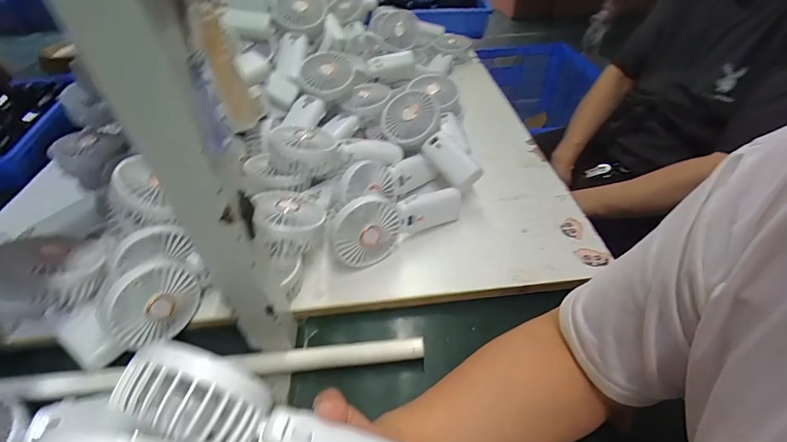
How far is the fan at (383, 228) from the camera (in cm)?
47.4
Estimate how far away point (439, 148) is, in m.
0.53
